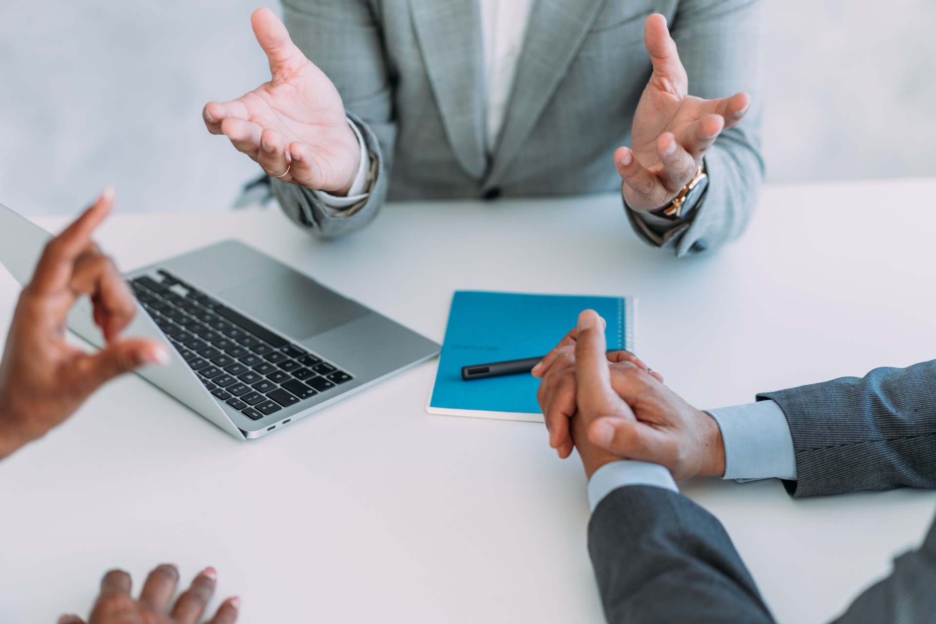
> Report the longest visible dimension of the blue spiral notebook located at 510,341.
roughly 21.5 cm
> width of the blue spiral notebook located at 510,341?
roughly 13.2 cm
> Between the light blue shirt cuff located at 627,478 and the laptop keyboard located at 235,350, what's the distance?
roughly 40.4 cm
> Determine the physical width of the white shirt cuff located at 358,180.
roughly 7.9 cm
